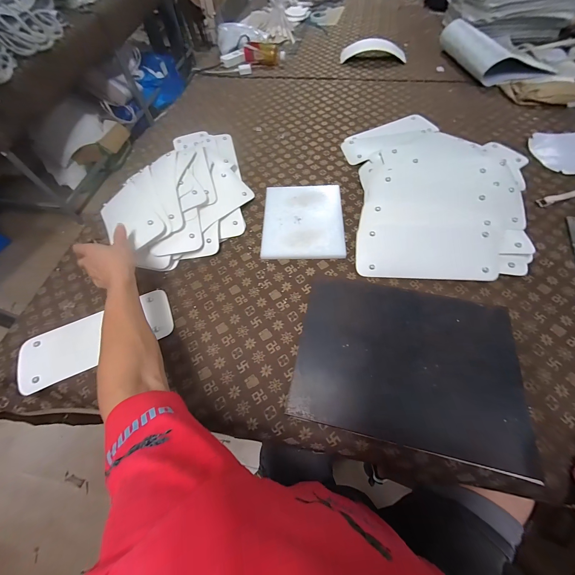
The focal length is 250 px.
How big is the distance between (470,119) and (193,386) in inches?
43.13

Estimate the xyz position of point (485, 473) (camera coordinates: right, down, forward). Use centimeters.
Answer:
(31.1, 29.3, 39.7)

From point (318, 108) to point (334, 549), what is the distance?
43.31 inches

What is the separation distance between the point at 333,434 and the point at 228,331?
0.272m

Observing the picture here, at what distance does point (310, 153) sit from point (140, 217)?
1.727ft

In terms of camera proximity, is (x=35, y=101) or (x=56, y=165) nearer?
(x=35, y=101)

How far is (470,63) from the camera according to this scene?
35.90 inches

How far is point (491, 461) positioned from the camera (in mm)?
398

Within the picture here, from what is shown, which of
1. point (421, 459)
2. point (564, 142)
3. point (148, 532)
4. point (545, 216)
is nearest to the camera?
point (148, 532)

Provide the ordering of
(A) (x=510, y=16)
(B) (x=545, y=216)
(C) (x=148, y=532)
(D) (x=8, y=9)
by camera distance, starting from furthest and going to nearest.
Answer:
1. (D) (x=8, y=9)
2. (A) (x=510, y=16)
3. (B) (x=545, y=216)
4. (C) (x=148, y=532)

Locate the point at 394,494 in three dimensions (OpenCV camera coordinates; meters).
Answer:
(0.331, 0.640, 0.778)

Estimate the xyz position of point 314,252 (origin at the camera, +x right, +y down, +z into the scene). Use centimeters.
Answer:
(6.2, -8.2, 59.0)

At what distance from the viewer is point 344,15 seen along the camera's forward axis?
4.251 ft

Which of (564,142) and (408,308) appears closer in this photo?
(408,308)

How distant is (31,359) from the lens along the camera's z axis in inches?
20.14

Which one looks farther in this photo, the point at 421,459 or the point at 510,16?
the point at 510,16

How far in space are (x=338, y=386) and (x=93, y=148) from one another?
2262 mm

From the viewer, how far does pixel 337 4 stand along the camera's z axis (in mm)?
1363

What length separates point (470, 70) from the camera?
3.016 ft

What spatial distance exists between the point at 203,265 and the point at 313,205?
321 mm

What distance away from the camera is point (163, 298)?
0.568 metres

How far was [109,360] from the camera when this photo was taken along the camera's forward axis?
0.332 metres

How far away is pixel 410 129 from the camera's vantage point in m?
0.795
